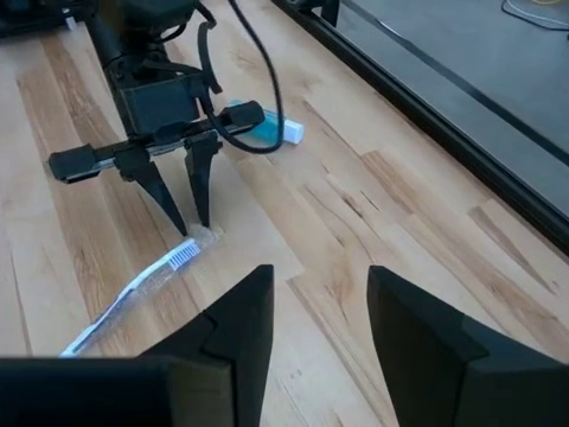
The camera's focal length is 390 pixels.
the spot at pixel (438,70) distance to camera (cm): 215.4
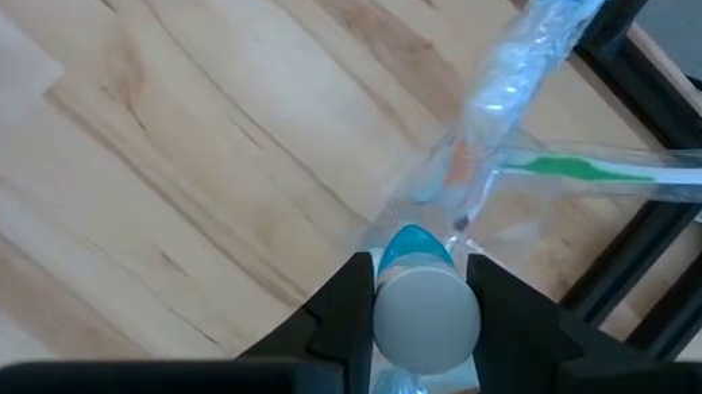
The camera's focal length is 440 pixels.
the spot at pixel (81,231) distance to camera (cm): 26.9
